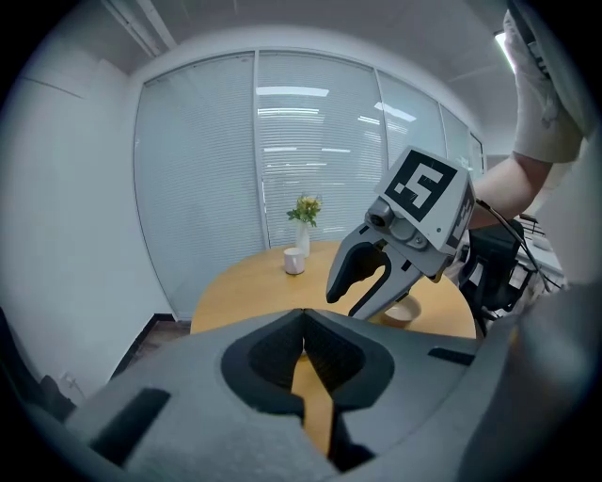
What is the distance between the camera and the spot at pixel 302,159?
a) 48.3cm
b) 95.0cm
b
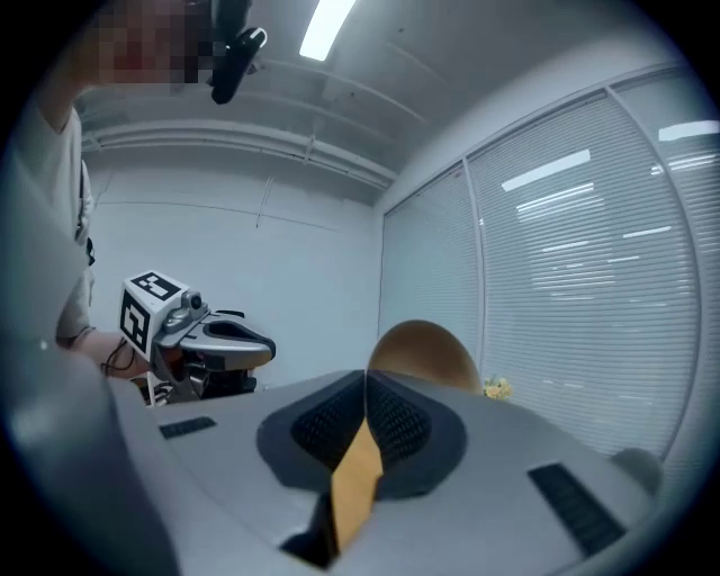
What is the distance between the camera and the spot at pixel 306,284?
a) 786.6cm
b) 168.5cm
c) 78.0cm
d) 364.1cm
b
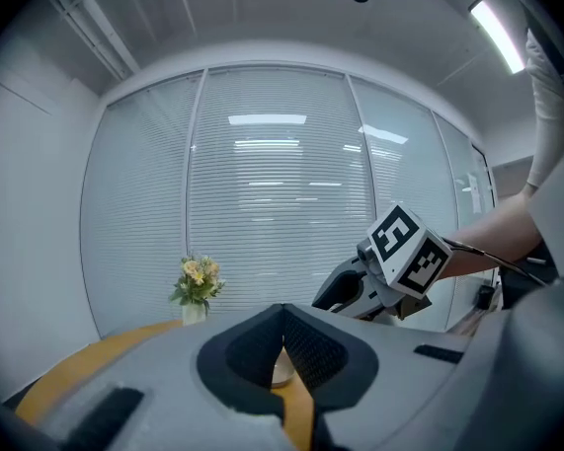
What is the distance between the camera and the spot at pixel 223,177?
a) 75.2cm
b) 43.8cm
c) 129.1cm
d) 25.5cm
a
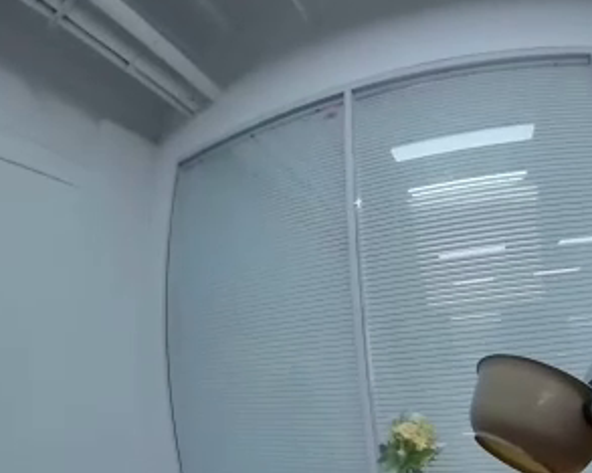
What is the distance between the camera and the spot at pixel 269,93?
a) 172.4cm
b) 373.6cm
a
